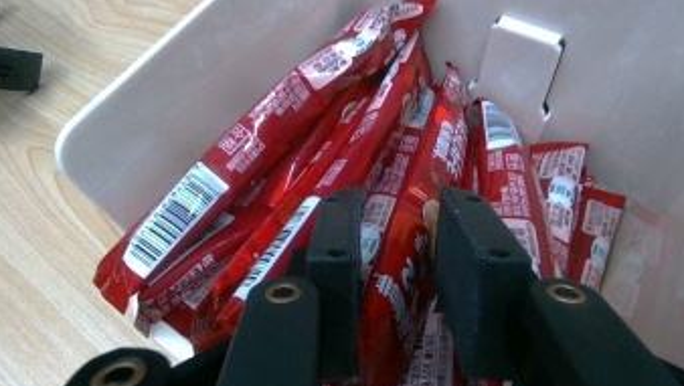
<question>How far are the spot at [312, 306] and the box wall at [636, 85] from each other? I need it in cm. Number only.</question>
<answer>13.5</answer>
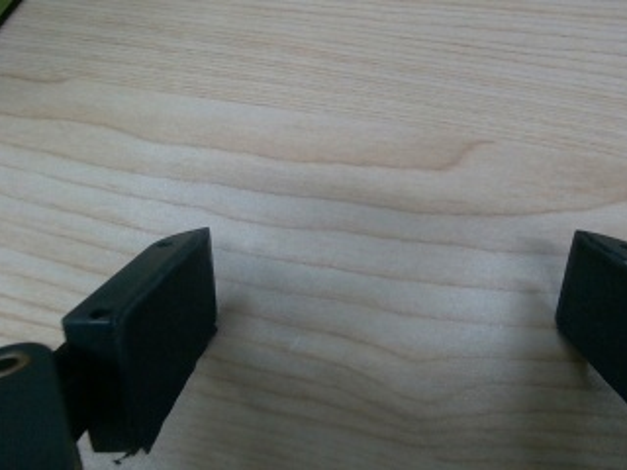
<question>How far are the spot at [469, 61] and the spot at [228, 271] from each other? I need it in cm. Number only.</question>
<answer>10.4</answer>
